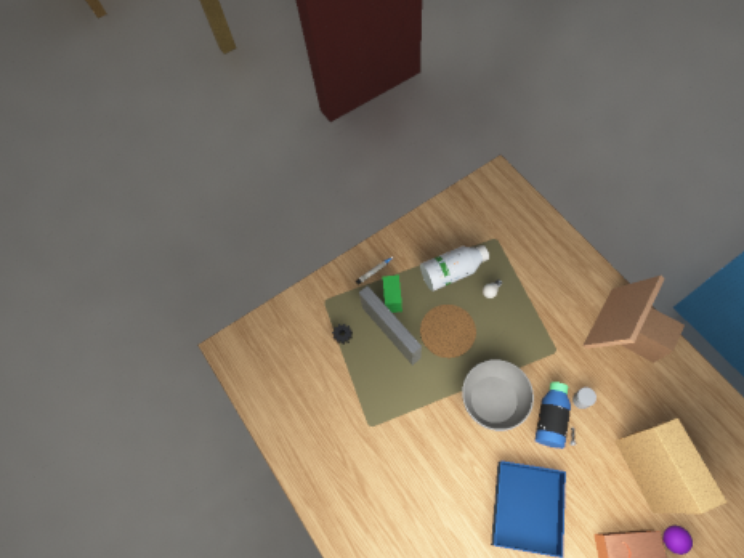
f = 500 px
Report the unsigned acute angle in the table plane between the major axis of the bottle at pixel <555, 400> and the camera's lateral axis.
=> 73°.
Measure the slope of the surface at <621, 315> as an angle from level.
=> 68°.
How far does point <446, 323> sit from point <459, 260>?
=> 5 in.
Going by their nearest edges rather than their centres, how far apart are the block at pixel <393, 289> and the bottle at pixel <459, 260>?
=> 2 in.
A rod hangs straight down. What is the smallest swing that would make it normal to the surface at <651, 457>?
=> 90°.
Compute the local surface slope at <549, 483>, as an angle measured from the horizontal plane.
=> 0°.
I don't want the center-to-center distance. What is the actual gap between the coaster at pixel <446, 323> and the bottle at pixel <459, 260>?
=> 1 in.
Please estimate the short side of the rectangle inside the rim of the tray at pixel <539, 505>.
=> 4 in.
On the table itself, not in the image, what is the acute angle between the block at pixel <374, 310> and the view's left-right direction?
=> 51°.
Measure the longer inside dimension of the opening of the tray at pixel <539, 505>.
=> 5 in.
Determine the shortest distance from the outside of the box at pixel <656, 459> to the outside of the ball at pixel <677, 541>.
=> 1 in.
